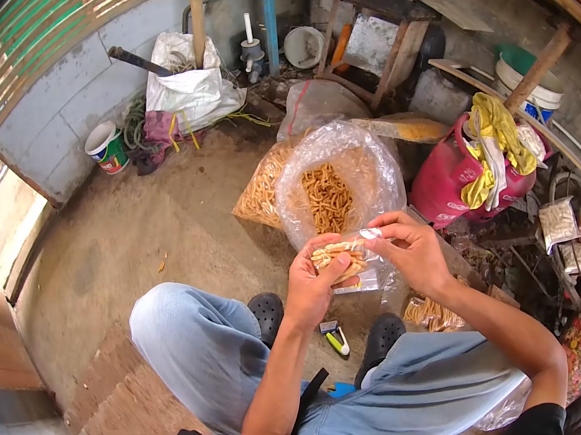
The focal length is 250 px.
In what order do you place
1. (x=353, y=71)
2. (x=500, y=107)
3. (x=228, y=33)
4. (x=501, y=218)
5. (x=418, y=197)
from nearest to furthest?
(x=500, y=107)
(x=418, y=197)
(x=501, y=218)
(x=228, y=33)
(x=353, y=71)

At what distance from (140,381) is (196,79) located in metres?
1.074

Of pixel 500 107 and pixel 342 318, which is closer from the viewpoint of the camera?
pixel 500 107

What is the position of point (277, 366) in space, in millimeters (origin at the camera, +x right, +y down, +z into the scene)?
(-23, 215, 317)

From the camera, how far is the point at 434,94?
0.877m

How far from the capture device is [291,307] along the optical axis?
329 millimetres

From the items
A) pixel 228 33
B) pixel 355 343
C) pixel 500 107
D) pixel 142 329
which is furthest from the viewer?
pixel 228 33

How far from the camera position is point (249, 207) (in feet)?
2.525

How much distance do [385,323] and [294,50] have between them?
1.395 metres

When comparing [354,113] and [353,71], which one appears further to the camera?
[353,71]

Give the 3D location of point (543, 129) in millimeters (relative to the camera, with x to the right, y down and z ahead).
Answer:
(796, -307, 454)

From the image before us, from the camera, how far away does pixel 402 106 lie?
3.547 feet

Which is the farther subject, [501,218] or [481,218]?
[501,218]

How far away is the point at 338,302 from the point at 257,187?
42.1 cm

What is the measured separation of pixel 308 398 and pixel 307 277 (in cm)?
29.5

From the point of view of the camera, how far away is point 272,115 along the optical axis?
1.042 meters

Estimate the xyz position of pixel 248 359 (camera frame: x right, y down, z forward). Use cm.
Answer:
(-7.3, 22.7, 35.5)

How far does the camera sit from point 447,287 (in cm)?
25.3

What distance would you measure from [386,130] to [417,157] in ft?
0.853

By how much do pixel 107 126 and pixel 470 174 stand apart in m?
1.332

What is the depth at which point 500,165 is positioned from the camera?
1.584 feet

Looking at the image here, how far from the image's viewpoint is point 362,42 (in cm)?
94.1

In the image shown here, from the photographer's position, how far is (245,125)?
1015 millimetres
